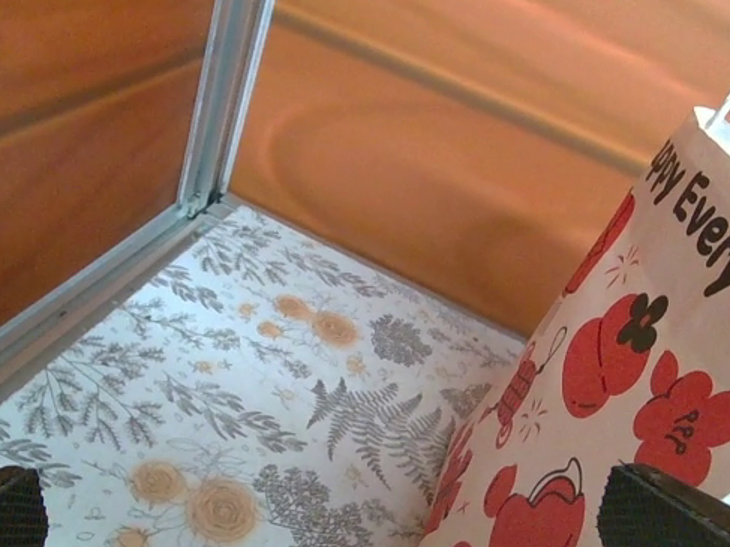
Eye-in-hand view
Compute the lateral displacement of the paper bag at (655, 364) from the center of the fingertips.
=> right by 10.1 cm
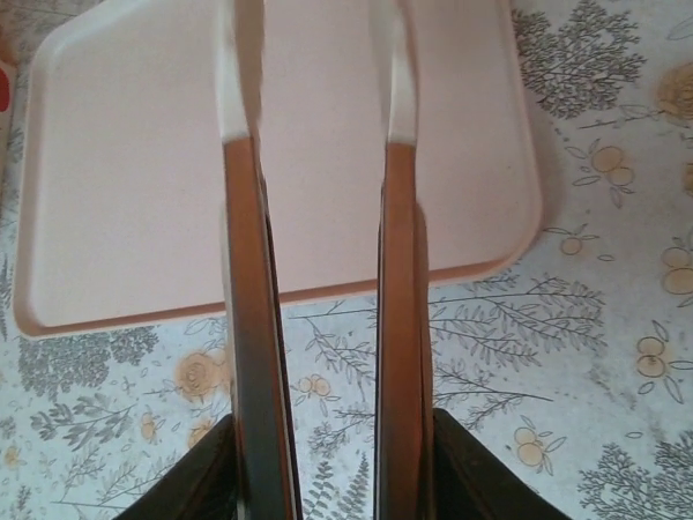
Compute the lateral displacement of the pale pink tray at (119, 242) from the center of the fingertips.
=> left by 15.2 cm
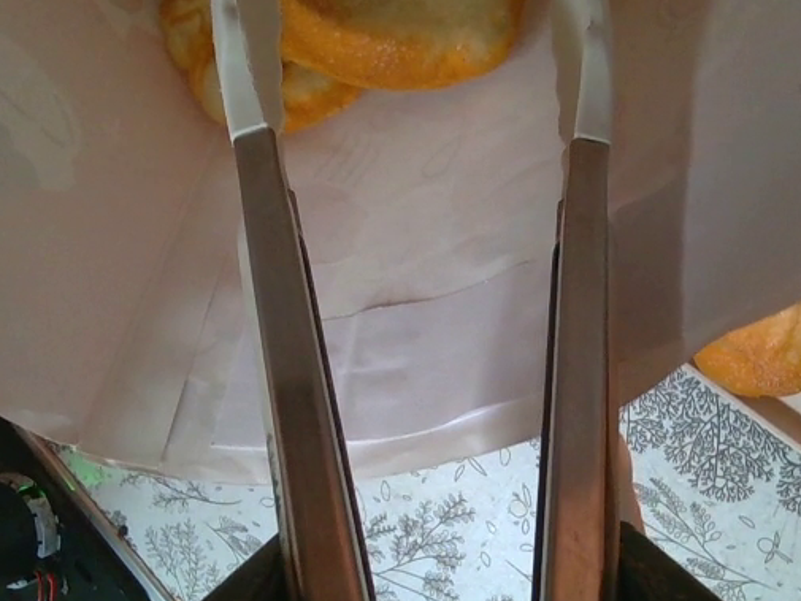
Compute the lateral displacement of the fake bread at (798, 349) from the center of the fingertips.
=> right by 10.7 cm
